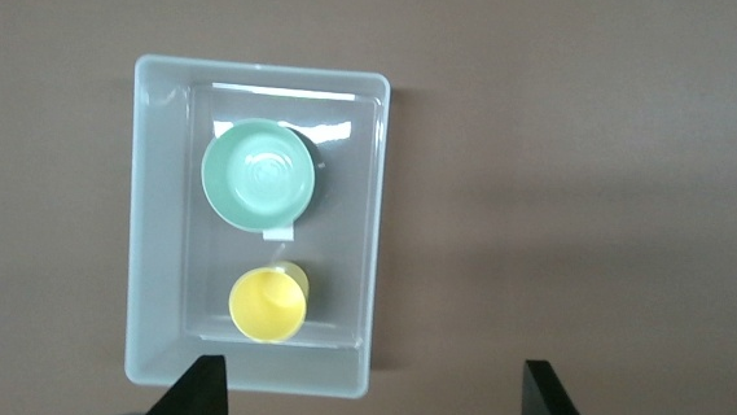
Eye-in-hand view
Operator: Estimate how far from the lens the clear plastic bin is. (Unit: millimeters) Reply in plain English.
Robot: About 582mm from the camera.
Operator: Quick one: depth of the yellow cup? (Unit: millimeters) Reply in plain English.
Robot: 544mm or so.
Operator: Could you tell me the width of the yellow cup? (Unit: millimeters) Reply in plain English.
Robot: Around 82mm across.
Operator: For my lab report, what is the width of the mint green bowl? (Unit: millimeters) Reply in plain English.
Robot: It's about 122mm across.
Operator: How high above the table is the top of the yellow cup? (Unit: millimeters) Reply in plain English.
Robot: It reaches 77mm.
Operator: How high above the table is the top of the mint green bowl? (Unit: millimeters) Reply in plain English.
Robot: It reaches 16mm.
